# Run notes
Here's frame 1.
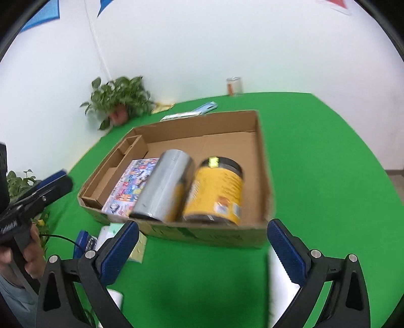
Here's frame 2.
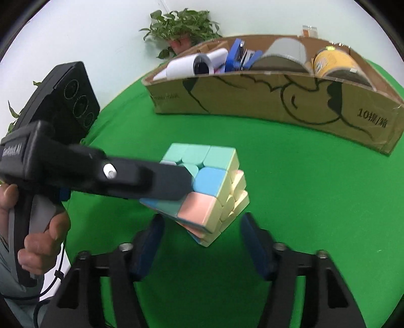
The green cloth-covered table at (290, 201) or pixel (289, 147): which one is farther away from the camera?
Pixel (289, 147).
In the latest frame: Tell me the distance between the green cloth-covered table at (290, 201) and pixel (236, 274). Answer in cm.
About 7.2 cm.
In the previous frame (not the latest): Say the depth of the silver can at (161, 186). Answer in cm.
About 27.0 cm.
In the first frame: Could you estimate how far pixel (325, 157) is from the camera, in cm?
About 31.0 cm.
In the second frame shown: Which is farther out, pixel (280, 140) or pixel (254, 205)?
Pixel (280, 140).
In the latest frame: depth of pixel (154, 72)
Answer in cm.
About 27.6 cm.
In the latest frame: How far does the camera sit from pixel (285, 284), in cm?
About 4.8 cm.
